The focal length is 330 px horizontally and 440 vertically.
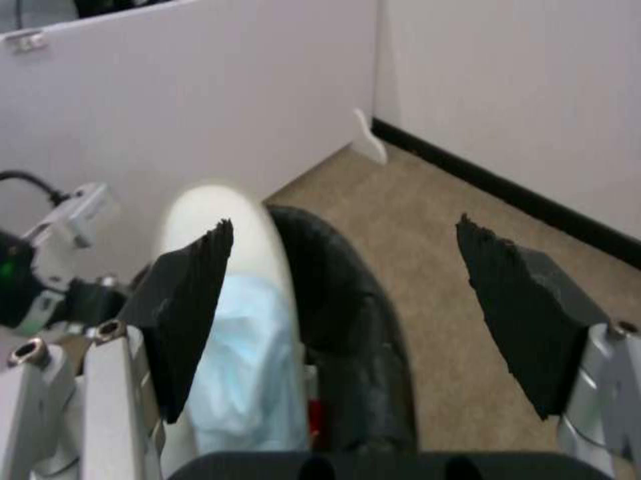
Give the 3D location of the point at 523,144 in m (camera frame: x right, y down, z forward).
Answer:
(0.531, -0.187, 0.854)

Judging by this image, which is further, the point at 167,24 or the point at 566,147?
the point at 566,147

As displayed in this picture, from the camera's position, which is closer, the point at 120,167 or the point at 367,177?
the point at 120,167

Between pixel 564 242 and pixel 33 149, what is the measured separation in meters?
1.135

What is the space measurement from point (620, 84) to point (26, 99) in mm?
1085

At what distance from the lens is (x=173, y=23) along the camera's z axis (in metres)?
0.597

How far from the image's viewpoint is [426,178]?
1.043m

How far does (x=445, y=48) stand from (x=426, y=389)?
703mm

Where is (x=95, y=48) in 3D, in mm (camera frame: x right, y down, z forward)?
(-365, -232, 525)

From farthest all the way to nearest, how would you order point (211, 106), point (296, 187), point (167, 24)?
point (296, 187), point (211, 106), point (167, 24)

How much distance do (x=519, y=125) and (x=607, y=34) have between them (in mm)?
212

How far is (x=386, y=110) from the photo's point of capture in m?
1.134

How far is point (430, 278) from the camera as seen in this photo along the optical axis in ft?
2.530

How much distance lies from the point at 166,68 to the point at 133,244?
276mm

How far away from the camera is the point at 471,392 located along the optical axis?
59.3 centimetres

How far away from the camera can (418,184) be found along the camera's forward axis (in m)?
1.023

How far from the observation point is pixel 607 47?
0.675 meters

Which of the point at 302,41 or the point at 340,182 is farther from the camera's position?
the point at 340,182

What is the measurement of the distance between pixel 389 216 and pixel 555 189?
422 millimetres

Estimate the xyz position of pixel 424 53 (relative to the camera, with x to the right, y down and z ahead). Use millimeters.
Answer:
(305, -412, 959)

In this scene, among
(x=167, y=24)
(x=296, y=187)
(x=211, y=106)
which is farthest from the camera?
(x=296, y=187)

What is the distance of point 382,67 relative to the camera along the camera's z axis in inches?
42.54

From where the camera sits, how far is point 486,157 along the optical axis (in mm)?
940
